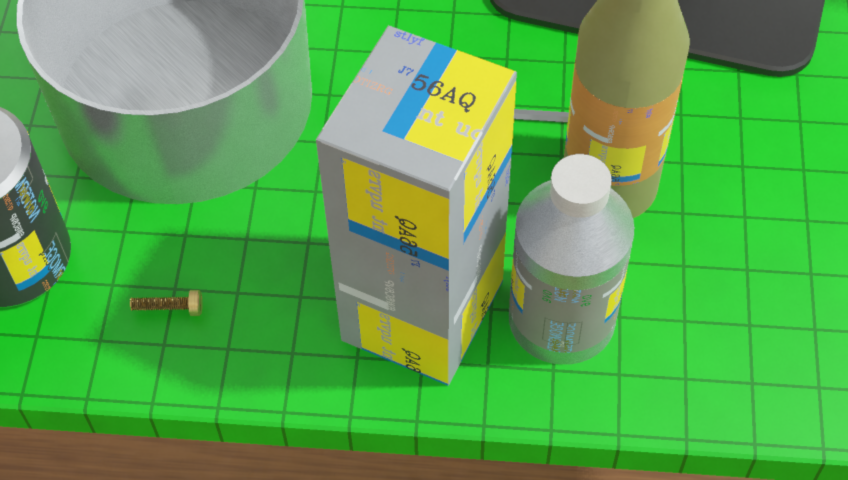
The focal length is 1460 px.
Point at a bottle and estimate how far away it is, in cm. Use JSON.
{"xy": [569, 263], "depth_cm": 75.4}
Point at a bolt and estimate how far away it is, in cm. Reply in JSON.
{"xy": [170, 303], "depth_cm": 85.4}
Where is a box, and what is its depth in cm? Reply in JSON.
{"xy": [418, 200], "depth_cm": 68.4}
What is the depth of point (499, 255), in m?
0.831
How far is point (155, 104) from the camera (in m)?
0.939
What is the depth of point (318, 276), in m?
0.874
